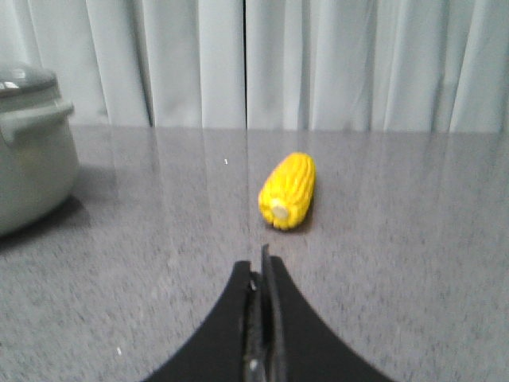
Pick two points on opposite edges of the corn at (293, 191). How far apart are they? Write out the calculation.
Physical size ≈ 5.2 cm
Edge pixels: (265, 181), (311, 198)
Size in pixels = √((311 − 265)² + (198 − 181)²) = 49 px
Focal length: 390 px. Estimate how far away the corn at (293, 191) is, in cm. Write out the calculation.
Distance = focal length × physical size / size in pixels = 390 × 5.2 / 49 = 41.4 cm
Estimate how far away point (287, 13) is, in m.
0.698
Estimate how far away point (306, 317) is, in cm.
8.1
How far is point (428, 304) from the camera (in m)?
0.297
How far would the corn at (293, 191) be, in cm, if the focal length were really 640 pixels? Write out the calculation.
Distance = focal length × physical size / size in pixels = 640 × 5.2 / 49 = 67.9 cm
